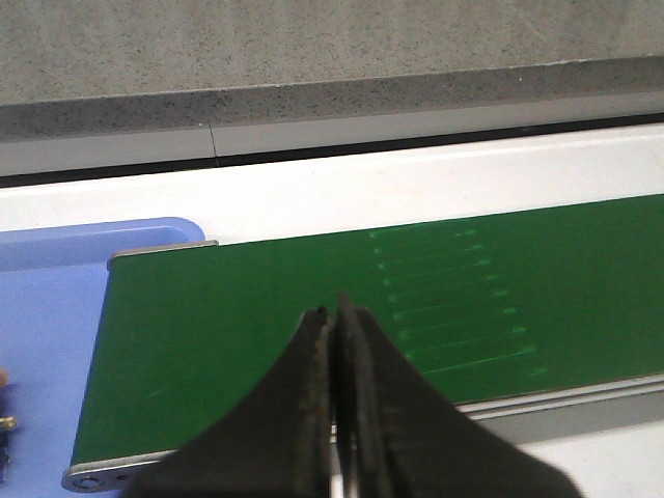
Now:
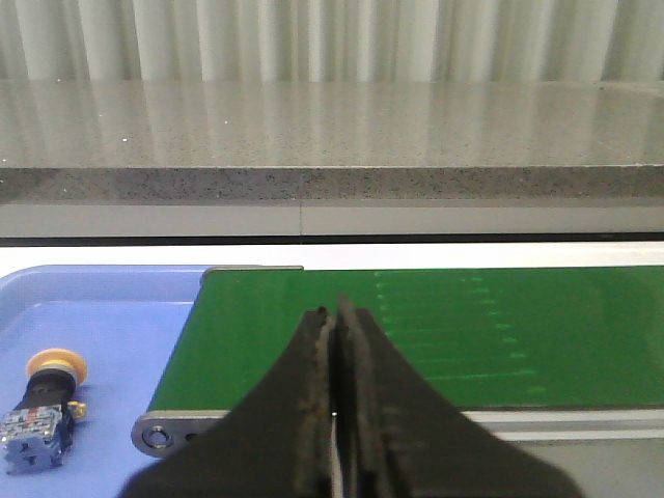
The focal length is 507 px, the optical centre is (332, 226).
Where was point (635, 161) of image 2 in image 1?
[561, 56]
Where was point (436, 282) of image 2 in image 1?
[354, 251]
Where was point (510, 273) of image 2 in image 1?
[427, 230]
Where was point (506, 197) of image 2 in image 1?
[429, 104]
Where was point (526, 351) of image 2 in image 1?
[436, 335]
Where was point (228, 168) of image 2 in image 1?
[117, 98]
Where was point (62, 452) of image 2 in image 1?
[3, 469]
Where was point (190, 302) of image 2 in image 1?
[103, 265]
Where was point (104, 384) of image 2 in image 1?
[28, 380]
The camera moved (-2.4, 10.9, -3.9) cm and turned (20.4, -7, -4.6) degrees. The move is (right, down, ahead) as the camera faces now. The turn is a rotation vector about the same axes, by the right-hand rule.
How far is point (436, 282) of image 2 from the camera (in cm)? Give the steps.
Match in image 1: (354, 251)
Lens distortion: small
Without the rotation = (354, 251) rotated by (-20.4, 7, 4.6) degrees = (412, 450)
Disparity in y = 450 - 282 = 168 px
Pixels from centre = 450 - 226 = 224 px
Depth = (focal length * move down - pixels from centre * move ahead) / disparity = (507 * 10.9 - 224 * (-3.9)) / 168 = (5526.3 - (-873.6)) / 168 = 6399.9 / 168 = 38.1 cm
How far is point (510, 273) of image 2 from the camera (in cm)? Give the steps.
Match in image 1: (427, 230)
Lens distortion: small
Without the rotation = (427, 230) rotated by (-20.4, 7, 4.6) degrees = (495, 434)
Disparity in y = 434 - 273 = 161 px
Pixels from centre = 434 - 226 = 208 px
Depth = (focal length * move down - pixels from centre * move ahead) / disparity = (507 * 10.9 - 208 * (-3.9)) / 161 = (5526.3 - (-811.2)) / 161 = 6337.5 / 161 = 39.4 cm
